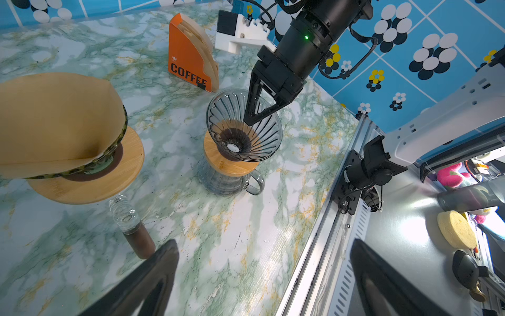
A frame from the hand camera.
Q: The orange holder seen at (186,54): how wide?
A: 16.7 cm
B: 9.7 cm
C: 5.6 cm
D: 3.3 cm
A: B
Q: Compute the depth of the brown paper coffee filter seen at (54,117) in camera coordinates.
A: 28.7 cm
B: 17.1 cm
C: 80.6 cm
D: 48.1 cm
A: B
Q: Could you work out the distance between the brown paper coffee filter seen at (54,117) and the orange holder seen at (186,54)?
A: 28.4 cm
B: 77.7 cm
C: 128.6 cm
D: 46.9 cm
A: A
